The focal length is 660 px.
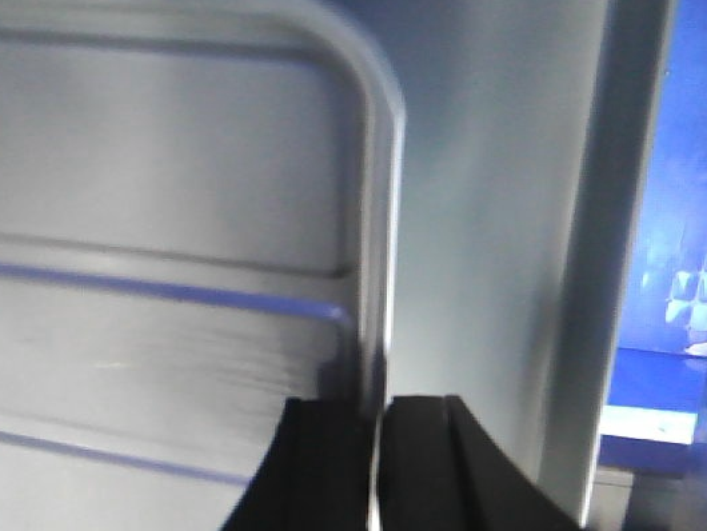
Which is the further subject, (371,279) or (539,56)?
(539,56)

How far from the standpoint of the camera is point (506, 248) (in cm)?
17.5

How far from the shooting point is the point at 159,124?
11.8 cm

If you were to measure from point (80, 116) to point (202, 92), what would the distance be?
0.94 inches

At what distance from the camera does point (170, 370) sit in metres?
0.13

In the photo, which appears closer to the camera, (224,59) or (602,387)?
(224,59)

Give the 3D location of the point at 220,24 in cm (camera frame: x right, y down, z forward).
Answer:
(-2.1, -3.9, 10.8)

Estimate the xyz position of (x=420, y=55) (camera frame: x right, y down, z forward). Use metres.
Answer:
(0.017, -0.052, 0.163)

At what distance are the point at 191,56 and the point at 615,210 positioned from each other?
10.6 centimetres

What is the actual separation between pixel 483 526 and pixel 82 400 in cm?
9.8

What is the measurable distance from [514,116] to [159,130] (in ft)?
0.29

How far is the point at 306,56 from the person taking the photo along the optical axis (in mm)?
106

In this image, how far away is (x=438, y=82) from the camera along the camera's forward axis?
165 millimetres

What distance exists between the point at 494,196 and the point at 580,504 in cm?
8.9

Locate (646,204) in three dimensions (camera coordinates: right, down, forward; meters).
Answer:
(0.081, -0.017, 0.183)

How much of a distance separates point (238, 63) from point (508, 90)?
0.08 meters

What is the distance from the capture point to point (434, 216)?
0.17 meters

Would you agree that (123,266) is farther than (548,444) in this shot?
No

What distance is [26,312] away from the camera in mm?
136

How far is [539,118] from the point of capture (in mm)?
164

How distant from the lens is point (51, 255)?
0.428 ft
